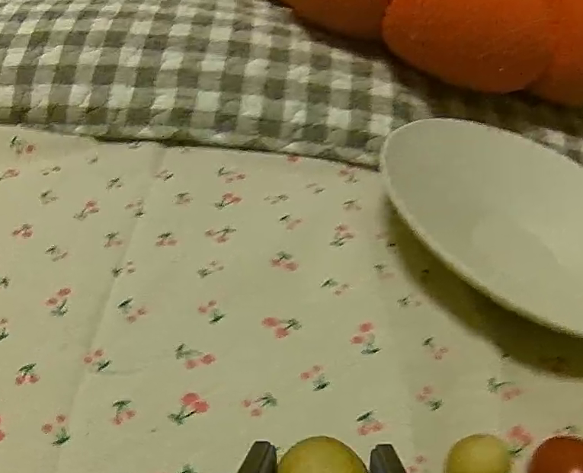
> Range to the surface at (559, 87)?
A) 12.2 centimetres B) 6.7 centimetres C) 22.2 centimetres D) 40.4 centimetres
D
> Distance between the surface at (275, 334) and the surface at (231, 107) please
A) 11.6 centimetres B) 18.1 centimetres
B
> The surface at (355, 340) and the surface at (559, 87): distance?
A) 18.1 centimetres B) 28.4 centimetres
B
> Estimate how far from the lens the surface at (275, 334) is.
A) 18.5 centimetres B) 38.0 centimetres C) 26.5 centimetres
C
